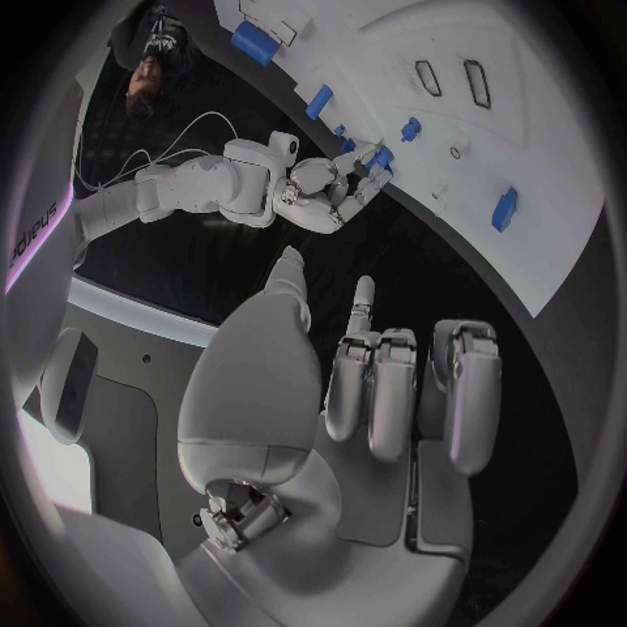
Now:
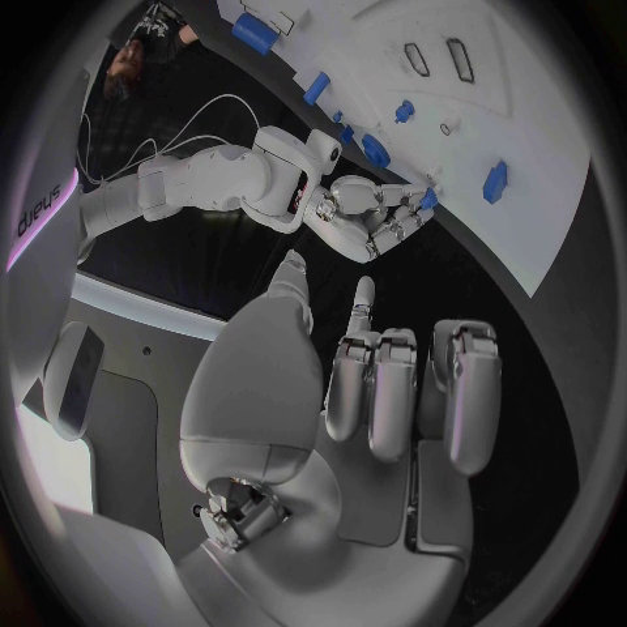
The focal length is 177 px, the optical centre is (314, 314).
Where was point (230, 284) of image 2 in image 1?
[230, 292]
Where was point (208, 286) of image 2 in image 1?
[208, 294]
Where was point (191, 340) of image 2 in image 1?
[190, 347]
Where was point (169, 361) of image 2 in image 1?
[168, 368]
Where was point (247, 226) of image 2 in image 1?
[248, 233]
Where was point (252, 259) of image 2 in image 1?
[252, 267]
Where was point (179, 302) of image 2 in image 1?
[179, 309]
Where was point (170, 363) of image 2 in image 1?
[170, 371]
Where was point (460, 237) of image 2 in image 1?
[463, 254]
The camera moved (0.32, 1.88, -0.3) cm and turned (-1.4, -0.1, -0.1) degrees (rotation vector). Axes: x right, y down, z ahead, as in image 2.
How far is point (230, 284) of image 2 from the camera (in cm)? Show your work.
Match in image 1: (230, 292)
Lens distortion: too large to triangulate
Estimated depth ≈ 132.1 cm
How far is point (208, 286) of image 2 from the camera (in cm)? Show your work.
Match in image 1: (208, 294)
Lens distortion: too large to triangulate
Estimated depth ≈ 128.0 cm
